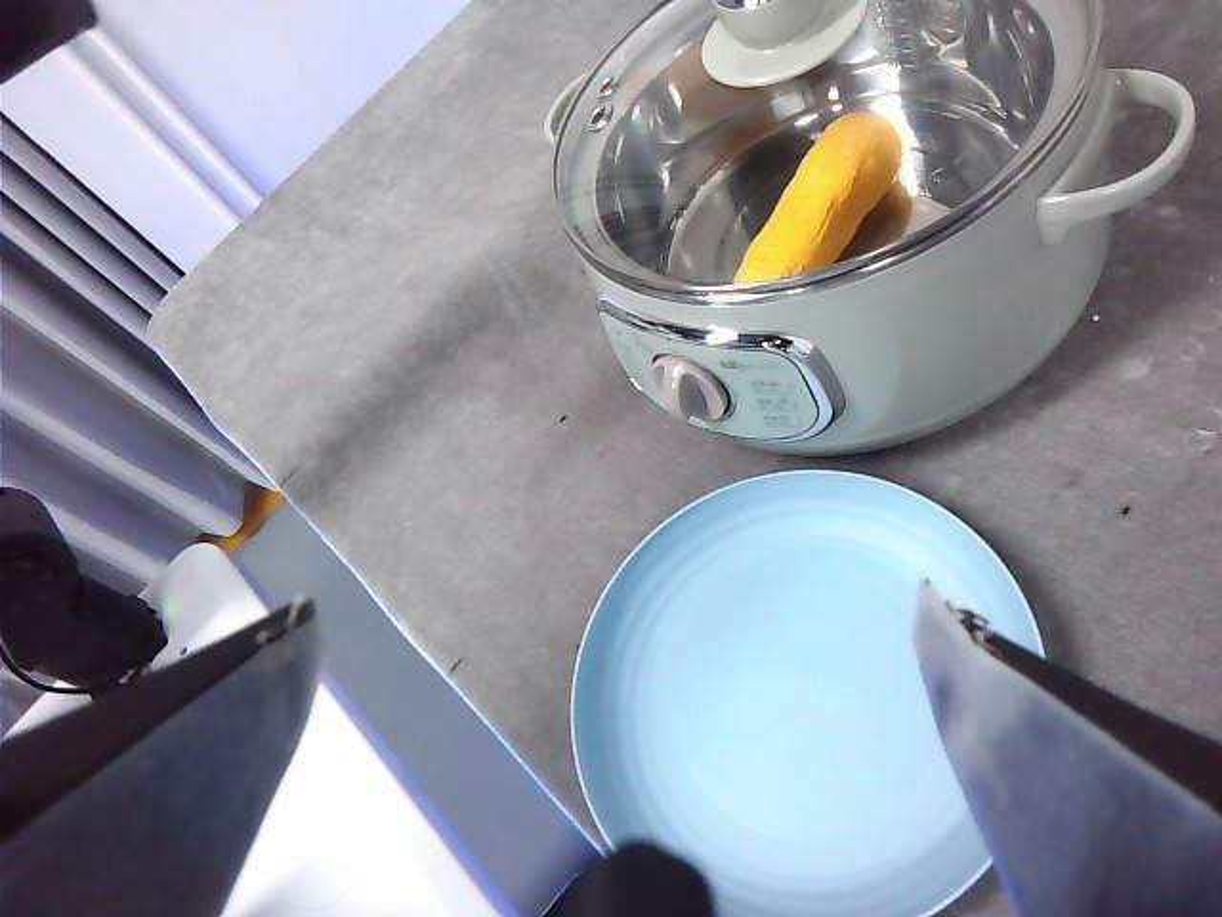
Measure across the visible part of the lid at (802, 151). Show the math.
Real size: about 22.6 cm
Edges: (556, 151), (1045, 151)
Size in pixels = 1045 - 556 = 489 px
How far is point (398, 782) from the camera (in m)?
0.484
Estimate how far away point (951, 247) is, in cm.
31.8
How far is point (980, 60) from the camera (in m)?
0.410
